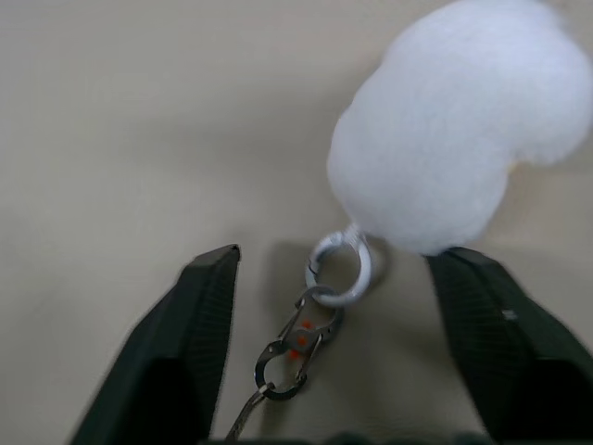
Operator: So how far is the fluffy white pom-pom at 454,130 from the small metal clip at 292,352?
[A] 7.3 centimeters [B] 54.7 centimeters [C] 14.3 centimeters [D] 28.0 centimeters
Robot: [A] 7.3 centimeters
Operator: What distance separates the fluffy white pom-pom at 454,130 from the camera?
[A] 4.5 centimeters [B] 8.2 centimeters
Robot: [B] 8.2 centimeters
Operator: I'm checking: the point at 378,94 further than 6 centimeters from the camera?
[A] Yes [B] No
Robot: [A] Yes
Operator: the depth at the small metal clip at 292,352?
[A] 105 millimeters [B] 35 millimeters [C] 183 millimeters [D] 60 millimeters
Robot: [A] 105 millimeters
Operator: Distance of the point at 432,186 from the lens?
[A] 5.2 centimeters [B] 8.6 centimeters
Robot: [B] 8.6 centimeters
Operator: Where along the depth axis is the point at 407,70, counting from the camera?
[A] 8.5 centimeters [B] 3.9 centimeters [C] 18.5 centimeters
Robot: [A] 8.5 centimeters
